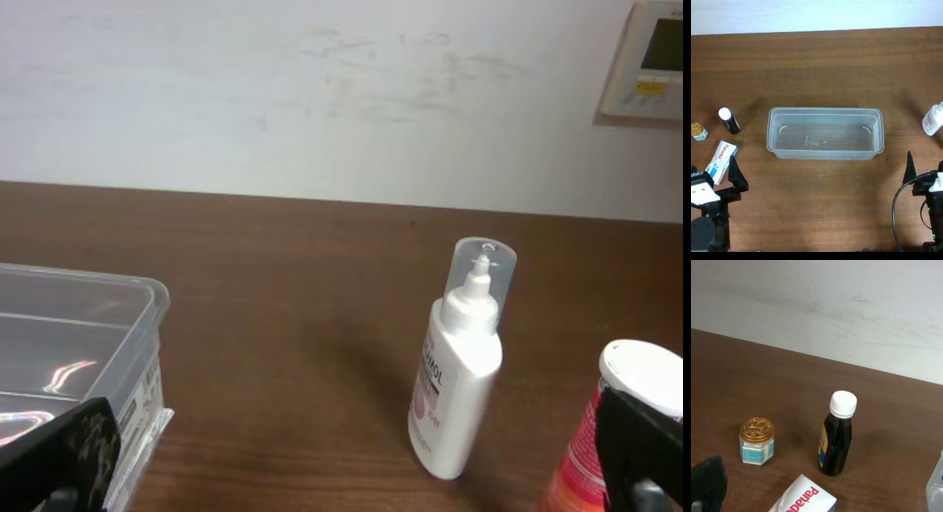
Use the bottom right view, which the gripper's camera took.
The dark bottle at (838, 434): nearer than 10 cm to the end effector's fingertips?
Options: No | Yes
No

